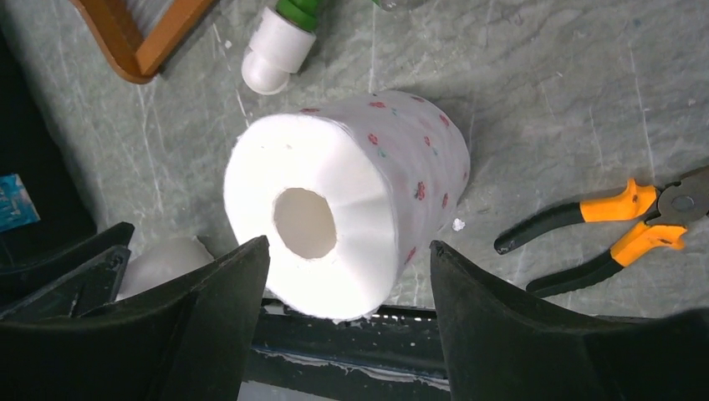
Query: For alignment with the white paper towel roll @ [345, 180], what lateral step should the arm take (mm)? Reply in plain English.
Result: Seen from the wrist camera, the white paper towel roll @ [345, 180] is offset from the fingertips by 1 mm to the left.
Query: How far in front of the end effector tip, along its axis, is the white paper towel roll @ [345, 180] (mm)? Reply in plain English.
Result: Looking down the gripper's axis, the fingertips are behind the white paper towel roll @ [345, 180] by 28 mm.
